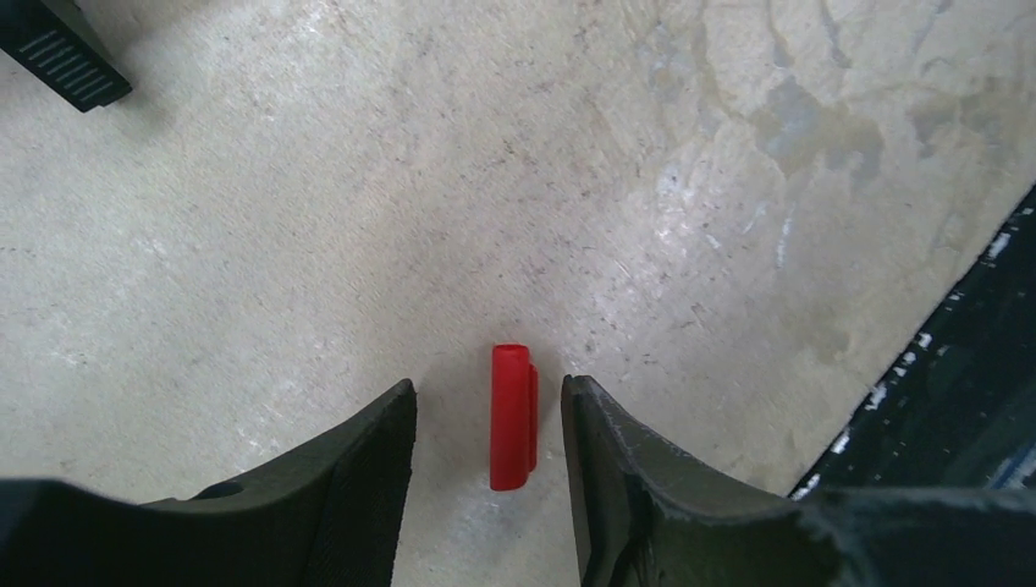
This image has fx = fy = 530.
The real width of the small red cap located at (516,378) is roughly 1.4 cm.
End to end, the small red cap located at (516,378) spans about 4.2 cm.
